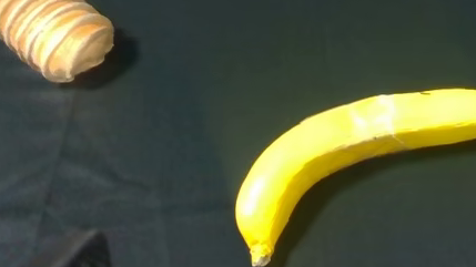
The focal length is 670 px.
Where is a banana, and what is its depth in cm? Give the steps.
Pixel: (364, 134)
Opposite edges: (235, 220), (465, 88)
Span in the image = √((465 - 235)² + (220 - 88)²) = 265 px
Real span ≈ 16.7 cm
Distance = focal length × real span / span in the image = 670 × 16.7 / 265 = 42.2 cm
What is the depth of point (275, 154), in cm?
41.6
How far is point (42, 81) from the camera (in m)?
0.539
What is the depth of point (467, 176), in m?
0.428
